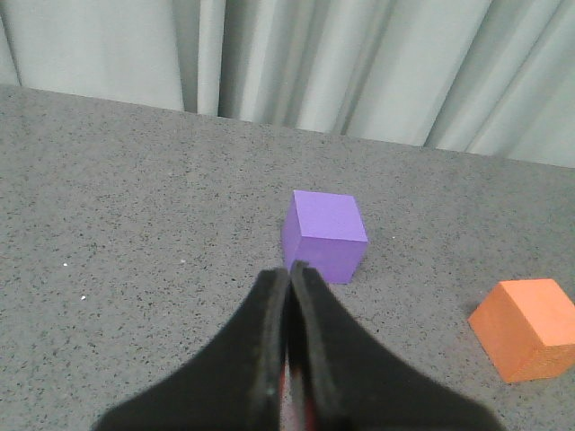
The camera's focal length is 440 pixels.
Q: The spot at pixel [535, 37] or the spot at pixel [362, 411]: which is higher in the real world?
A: The spot at pixel [362, 411].
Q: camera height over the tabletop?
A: Approx. 315 mm.
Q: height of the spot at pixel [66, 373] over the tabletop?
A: Approx. 0 mm.
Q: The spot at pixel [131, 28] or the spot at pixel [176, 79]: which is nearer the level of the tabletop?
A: The spot at pixel [176, 79].
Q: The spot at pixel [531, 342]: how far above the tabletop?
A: Approx. 51 mm.
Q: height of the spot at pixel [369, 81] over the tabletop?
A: Approx. 68 mm.
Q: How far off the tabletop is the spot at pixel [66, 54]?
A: Approx. 49 mm.
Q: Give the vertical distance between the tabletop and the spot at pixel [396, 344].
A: Approx. 0 mm.
